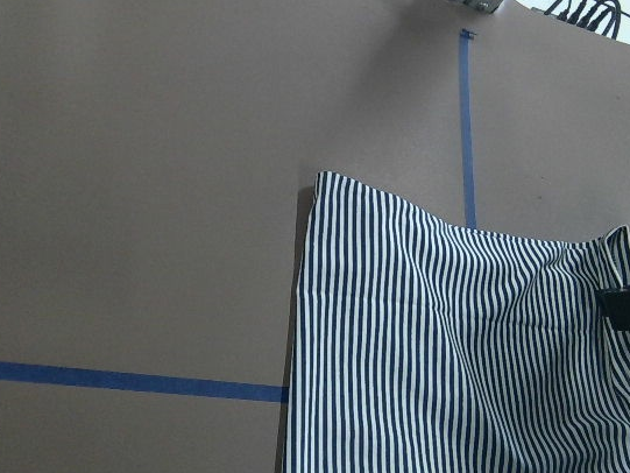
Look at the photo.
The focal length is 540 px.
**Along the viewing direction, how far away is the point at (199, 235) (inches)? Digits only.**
14.4

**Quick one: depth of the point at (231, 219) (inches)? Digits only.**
14.9

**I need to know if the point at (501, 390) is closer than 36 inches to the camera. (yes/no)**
yes

